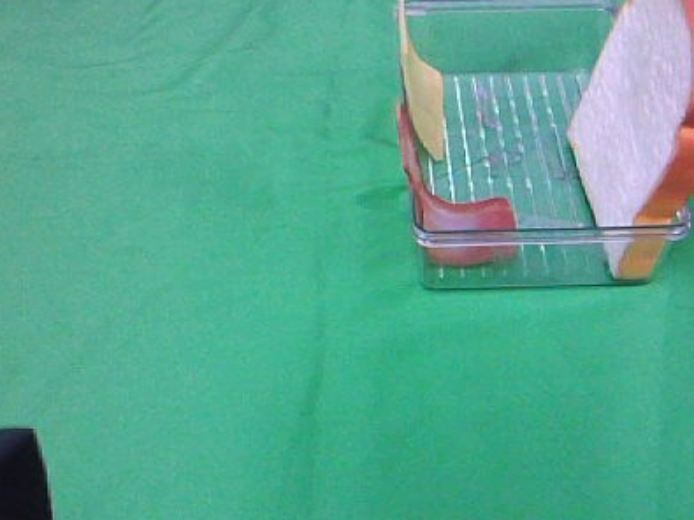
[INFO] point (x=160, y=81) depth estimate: 21.9 inches
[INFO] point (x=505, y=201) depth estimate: 17.8 inches
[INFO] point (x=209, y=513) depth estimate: 14.8 inches
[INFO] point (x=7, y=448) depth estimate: 4.4 inches
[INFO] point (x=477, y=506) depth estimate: 14.7 inches
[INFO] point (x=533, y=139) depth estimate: 20.2 inches
